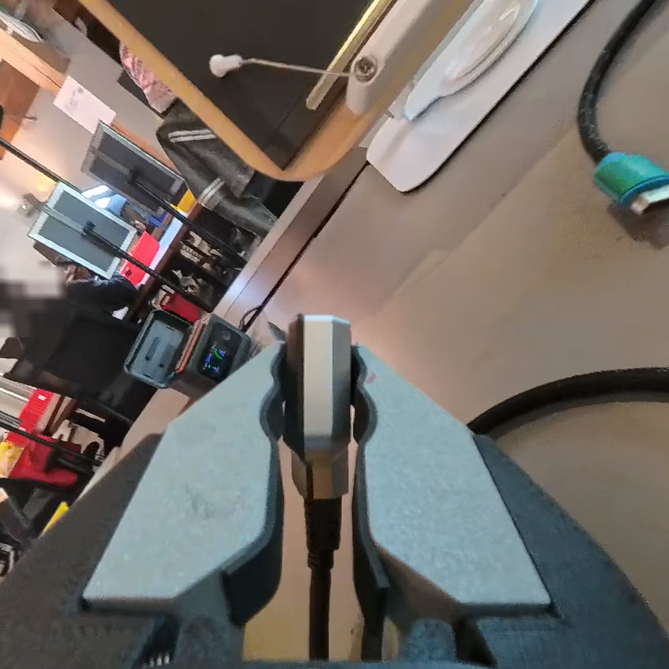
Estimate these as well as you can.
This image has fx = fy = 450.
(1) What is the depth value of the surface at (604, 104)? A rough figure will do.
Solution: 24 cm
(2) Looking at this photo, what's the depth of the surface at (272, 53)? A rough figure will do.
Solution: 27 cm
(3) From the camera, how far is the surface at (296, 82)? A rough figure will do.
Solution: 27 cm
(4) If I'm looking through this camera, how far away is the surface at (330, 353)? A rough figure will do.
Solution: 12 cm
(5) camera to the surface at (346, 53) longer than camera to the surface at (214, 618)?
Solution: yes
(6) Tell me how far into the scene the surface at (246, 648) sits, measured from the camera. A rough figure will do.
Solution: 21 cm
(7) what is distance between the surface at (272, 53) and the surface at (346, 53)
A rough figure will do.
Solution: 4 cm
